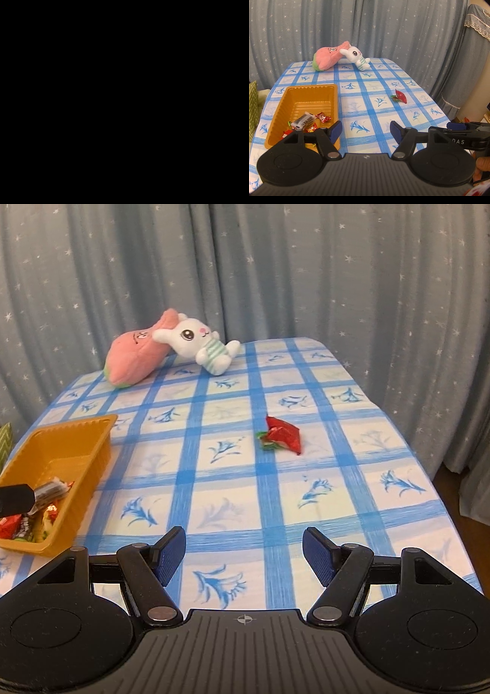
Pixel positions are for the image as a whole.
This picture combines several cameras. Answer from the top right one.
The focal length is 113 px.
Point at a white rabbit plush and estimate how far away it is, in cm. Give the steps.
Position in the image: (357, 58)
Endpoints: (347, 49), (369, 69)
Span in pixels = √((369 - 347)² + (69 - 49)²) = 30 px
Real span ≈ 16.6 cm
Distance = focal length · real span / span in pixels = 113 · 16.6 / 30 = 62.5 cm
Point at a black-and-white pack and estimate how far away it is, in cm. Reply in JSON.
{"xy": [304, 120], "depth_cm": 29.8}
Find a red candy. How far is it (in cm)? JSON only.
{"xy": [323, 116], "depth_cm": 34.3}
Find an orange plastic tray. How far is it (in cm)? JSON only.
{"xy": [309, 88], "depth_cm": 39.0}
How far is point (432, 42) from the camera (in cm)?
93.2
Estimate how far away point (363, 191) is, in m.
0.035
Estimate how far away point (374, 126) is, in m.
0.362
